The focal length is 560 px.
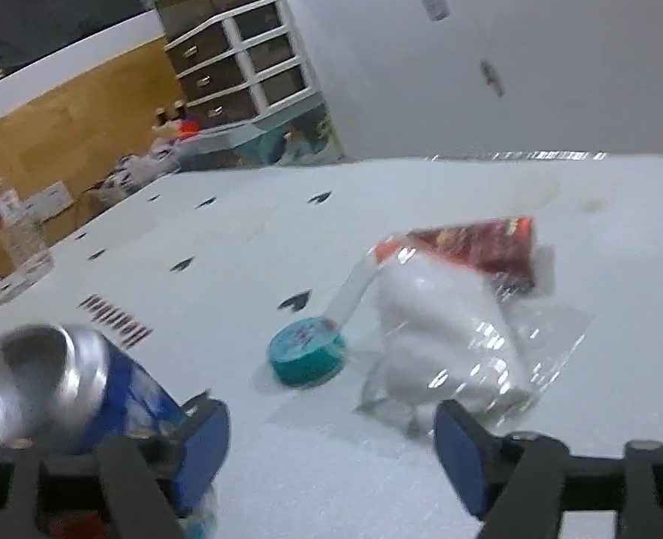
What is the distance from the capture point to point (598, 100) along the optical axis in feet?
2.944

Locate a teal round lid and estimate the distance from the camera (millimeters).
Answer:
(306, 350), 324 millimeters

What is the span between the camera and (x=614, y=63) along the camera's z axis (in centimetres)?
83.0

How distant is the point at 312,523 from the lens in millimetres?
227

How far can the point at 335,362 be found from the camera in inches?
12.89

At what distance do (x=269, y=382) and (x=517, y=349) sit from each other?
0.509 ft

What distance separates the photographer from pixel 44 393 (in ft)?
0.478

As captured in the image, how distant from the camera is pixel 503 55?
3.262 feet

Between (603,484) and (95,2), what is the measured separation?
1957mm

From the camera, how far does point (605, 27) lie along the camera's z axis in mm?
802

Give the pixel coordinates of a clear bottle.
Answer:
(16,227)

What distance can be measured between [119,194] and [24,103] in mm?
488

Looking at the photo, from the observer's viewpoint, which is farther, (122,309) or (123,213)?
(123,213)

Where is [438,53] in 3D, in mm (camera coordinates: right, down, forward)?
(227, -462, 1110)

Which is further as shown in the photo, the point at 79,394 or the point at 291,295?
the point at 291,295

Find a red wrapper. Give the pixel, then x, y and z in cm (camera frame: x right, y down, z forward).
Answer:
(474,241), at (8.9, -1.7, 33.7)

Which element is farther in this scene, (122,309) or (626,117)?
(626,117)

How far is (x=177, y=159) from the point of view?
1459 mm

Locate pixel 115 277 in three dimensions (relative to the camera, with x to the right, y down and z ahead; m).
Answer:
(-0.275, 0.010, 0.670)

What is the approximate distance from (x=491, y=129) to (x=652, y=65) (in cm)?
40.3
